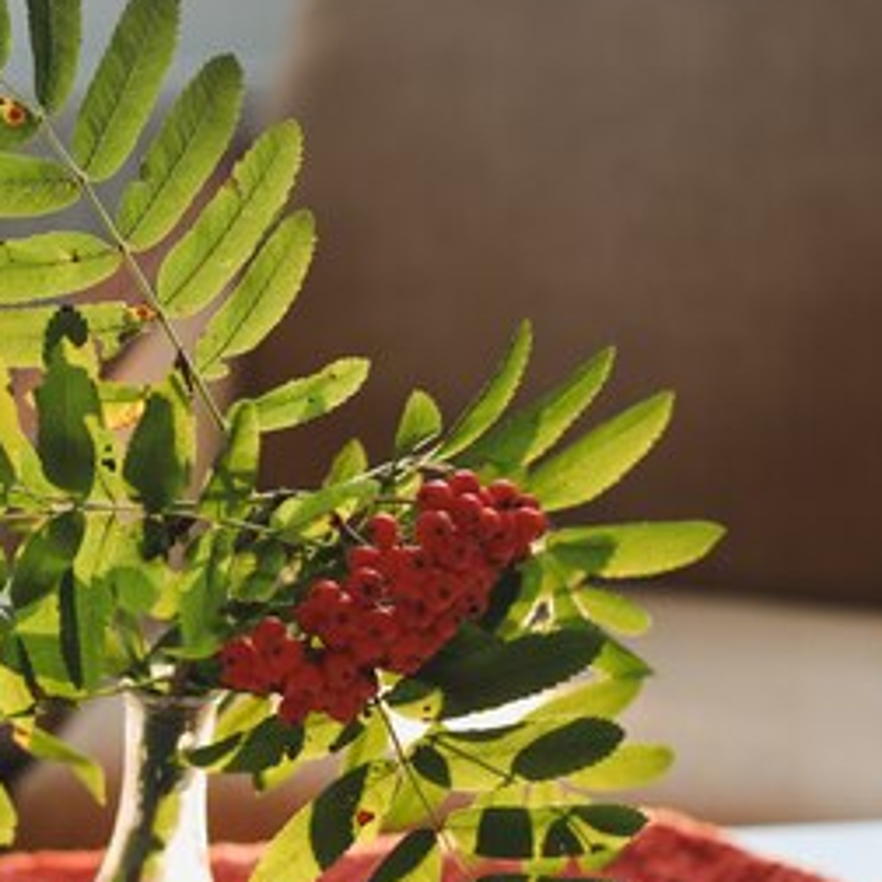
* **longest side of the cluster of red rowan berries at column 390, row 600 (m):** 0.10
